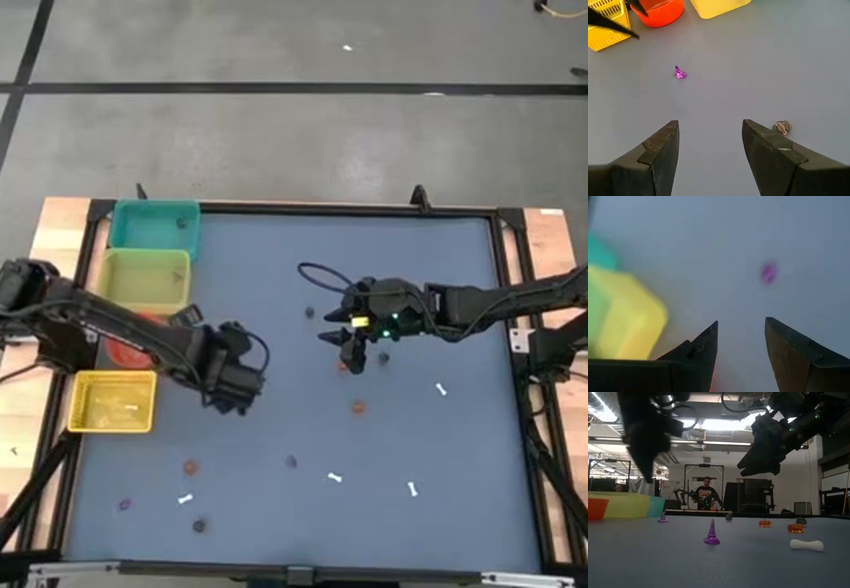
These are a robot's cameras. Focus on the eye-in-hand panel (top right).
The lateral and vertical move bringing the gripper in line with the red bin seen at (656, 11) is 8.2 centimetres left and 9.3 centimetres up.
Only counting the approach direction, the red bin seen at (656, 11) is forward of the fingertip plane by 30.0 centimetres.
The lateral move that lines the hand up with the purple trinket seen at (679, 72) is 3.2 centimetres left.
Along where the gripper points, the separation between its tips and the purple trinket seen at (679, 72) is 20.2 centimetres.
